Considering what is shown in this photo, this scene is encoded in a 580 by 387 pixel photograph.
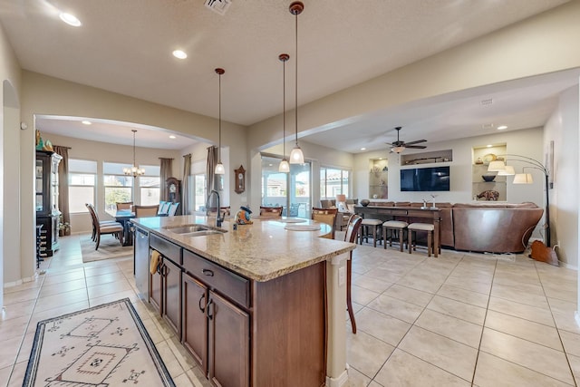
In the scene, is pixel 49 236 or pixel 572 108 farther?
pixel 49 236

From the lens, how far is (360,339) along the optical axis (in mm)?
1980

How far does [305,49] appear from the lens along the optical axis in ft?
8.85

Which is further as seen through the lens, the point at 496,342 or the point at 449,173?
the point at 449,173

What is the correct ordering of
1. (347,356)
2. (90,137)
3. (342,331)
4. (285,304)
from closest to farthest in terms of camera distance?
(285,304) → (342,331) → (347,356) → (90,137)

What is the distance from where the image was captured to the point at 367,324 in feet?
7.18

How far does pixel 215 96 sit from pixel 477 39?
371 cm

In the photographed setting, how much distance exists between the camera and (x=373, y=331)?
82.3 inches

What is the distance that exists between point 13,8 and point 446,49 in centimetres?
446

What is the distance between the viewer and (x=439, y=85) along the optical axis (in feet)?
9.08

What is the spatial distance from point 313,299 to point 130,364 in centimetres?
150

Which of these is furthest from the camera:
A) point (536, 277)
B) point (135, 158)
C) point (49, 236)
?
point (135, 158)

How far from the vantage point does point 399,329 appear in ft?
6.91

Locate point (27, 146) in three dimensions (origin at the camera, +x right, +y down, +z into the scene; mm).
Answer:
(-3683, -661, 3207)

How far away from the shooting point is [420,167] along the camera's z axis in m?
7.91

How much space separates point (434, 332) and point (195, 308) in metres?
2.07

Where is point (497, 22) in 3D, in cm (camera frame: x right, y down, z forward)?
(207, -171, 228)

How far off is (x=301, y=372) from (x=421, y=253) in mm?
4228

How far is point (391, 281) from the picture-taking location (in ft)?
10.5

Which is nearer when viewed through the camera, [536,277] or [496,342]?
[496,342]

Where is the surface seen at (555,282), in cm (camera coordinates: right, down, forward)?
(359, 120, 309)

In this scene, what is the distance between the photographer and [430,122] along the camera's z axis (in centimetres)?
553

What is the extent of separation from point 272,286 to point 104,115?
4289mm
